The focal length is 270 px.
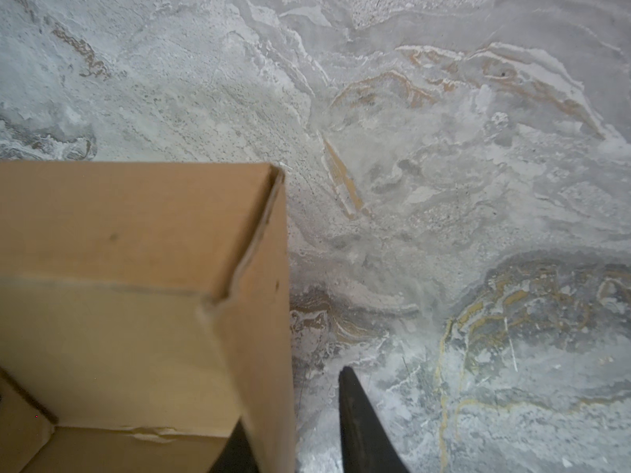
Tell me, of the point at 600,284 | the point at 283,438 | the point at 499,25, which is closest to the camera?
the point at 283,438

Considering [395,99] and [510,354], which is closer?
[510,354]

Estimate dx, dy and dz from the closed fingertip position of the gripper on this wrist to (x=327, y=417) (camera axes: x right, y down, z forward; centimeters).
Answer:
(0.8, 4.8, 5.8)

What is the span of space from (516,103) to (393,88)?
7.4 centimetres

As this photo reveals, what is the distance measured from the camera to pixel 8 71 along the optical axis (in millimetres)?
212

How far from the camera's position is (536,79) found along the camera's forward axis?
16.3cm

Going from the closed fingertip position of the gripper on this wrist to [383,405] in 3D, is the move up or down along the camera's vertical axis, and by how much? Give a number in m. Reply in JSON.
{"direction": "down", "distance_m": 0.039}

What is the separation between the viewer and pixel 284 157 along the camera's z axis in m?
0.175

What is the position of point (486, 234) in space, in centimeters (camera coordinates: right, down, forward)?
(9.9, -0.1, 15.6)

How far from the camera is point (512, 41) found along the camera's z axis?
167 millimetres

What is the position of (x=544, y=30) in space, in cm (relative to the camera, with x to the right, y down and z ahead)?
(14.2, -11.9, 16.6)

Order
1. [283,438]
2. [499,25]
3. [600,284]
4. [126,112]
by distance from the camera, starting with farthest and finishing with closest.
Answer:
[126,112], [499,25], [600,284], [283,438]

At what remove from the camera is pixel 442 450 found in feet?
0.477

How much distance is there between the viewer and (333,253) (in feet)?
0.539

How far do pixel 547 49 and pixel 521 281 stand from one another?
0.134 meters

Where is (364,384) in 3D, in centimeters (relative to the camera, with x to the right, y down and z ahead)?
(2.8, 7.9, 15.3)

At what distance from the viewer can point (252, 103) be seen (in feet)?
0.600

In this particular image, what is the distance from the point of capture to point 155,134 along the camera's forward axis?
0.188 meters

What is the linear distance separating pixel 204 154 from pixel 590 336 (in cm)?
24.9

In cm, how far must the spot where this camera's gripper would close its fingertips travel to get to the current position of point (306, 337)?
6.5

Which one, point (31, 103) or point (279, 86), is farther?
point (31, 103)

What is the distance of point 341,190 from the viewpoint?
168mm

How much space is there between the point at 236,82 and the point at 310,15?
0.226 ft

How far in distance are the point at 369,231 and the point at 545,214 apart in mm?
100

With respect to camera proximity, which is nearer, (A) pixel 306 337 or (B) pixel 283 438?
(B) pixel 283 438

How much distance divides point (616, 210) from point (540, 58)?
9.4 cm

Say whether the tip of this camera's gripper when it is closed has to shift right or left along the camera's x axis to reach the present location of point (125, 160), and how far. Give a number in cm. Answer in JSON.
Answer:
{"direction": "left", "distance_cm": 13.7}
